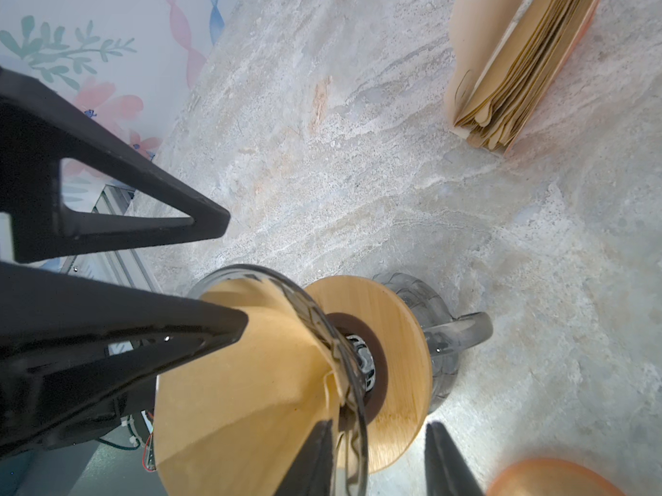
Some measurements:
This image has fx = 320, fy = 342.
**Question:** What forward distance along the approach axis separates the fingertips from the coffee filter near (241, 391) in inches?
**Answer:** 2.1in forward.

**Question:** Is the coffee filter near (241, 391) sitting left or right of the fingertips?
**Answer:** Going by the photo, left.

